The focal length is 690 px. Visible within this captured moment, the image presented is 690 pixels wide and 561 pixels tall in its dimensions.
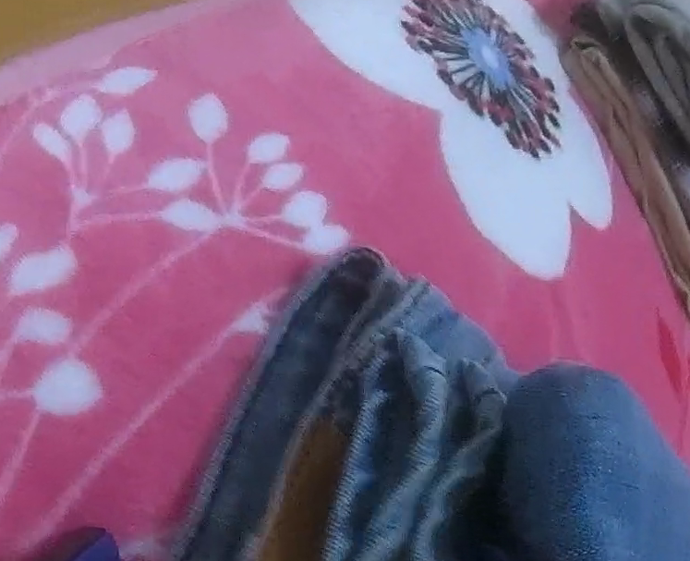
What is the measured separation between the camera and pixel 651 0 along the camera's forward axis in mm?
440

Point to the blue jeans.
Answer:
(390, 445)

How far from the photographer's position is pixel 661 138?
1.465 feet

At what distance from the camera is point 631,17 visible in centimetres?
42.4

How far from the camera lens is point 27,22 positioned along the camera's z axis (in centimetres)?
81.9
